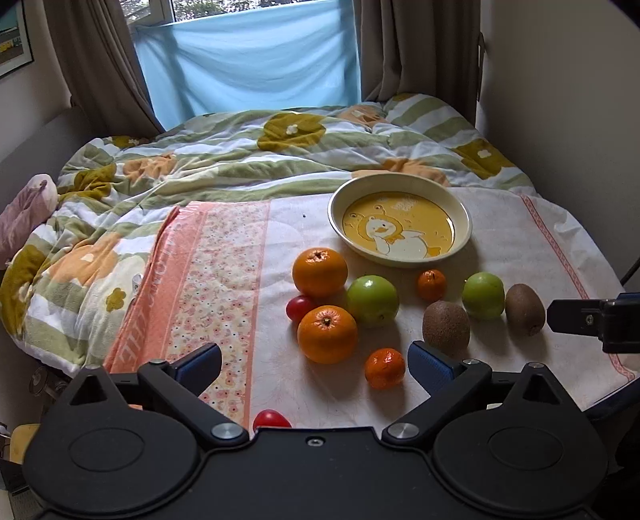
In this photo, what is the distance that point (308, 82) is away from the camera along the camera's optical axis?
4.425 ft

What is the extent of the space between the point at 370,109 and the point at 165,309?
123.7 cm

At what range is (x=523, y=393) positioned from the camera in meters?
0.07

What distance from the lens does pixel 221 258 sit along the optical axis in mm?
408

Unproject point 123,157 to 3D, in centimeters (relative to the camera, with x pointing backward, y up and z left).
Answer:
(-104.4, 53.1, 85.3)

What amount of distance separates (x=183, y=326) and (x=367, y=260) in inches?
9.70

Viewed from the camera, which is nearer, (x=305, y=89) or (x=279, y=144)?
(x=279, y=144)

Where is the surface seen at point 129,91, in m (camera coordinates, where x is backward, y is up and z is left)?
(-1.102, 0.966, 0.971)

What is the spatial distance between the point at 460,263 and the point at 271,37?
1.50 metres

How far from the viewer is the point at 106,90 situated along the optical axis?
1.04 metres

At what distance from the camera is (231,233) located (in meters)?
0.44

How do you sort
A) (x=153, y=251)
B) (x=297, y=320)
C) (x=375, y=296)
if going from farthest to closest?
1. (x=153, y=251)
2. (x=297, y=320)
3. (x=375, y=296)

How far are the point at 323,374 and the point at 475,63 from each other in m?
1.57

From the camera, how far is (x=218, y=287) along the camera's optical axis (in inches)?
14.69

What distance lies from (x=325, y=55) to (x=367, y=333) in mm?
1532

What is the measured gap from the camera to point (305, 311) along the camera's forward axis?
31.3cm

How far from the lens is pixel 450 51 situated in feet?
3.37

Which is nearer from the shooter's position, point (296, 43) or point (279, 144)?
point (279, 144)

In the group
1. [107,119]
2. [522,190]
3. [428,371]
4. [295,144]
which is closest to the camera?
[428,371]

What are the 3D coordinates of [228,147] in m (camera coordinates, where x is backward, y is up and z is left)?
(-1.019, 0.488, 0.329)

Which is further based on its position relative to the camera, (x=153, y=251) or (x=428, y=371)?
(x=153, y=251)

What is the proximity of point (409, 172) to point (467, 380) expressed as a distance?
2.779ft

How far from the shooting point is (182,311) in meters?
0.35
